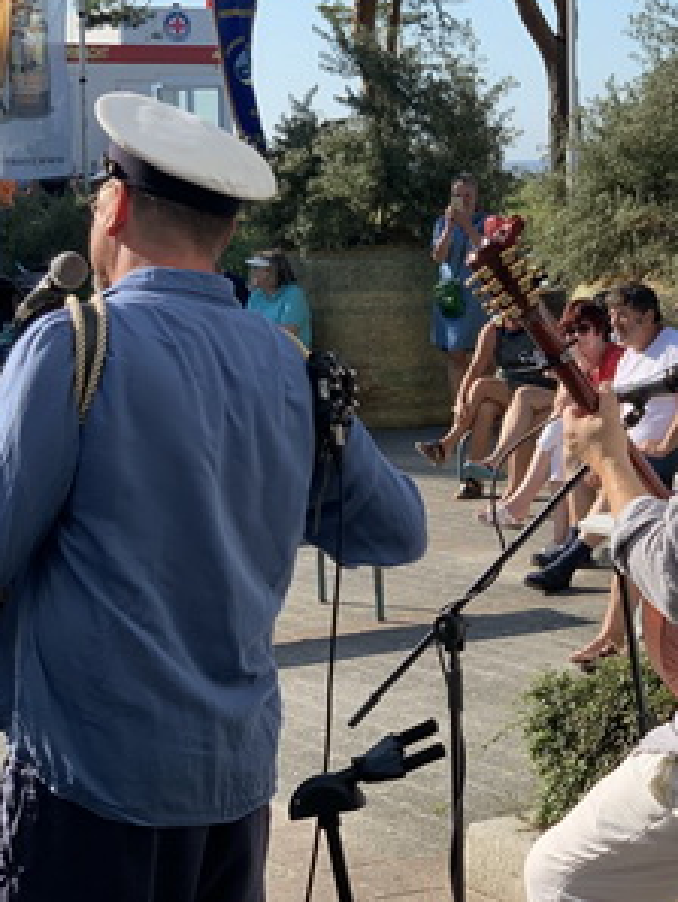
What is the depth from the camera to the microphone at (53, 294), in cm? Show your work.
Opposite edges: (78, 253), (20, 330)
Actual size parallel to the image plane ≈ 15.9 cm
Size in pixels = sqrt((78 - 20)^2 + (330 - 253)^2) = 96 px
Focal length ≈ 2170 px
Distance = focal length * actual size / size in pixels = 2170 * 15.9 / 96 = 359.4 cm
